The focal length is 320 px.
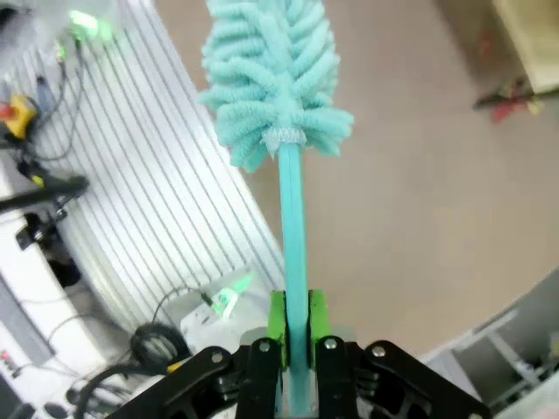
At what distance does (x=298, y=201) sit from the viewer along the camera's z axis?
0.124 metres

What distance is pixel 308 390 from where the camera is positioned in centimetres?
12.2

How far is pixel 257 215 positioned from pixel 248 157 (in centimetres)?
49.5

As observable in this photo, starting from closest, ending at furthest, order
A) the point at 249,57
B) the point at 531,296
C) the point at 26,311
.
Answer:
the point at 249,57, the point at 26,311, the point at 531,296

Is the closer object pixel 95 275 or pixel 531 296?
pixel 95 275

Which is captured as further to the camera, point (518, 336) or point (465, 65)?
point (518, 336)

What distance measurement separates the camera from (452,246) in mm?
486

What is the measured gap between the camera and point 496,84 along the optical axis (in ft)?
1.355

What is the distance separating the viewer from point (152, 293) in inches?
26.89

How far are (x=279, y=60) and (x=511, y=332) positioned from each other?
2168mm

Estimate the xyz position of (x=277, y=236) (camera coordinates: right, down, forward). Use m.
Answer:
(-0.001, 0.029, 0.493)

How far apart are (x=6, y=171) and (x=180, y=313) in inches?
23.58

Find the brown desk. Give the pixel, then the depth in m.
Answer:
(419, 175), 0.461 m

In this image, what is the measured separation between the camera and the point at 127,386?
0.635 metres

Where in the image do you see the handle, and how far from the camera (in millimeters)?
(293, 226), 124 millimeters

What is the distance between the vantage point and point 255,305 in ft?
2.072

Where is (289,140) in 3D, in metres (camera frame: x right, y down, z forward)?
(0.004, -0.030, 0.118)

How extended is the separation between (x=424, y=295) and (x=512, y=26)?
1.483 ft

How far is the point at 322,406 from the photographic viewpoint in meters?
0.076
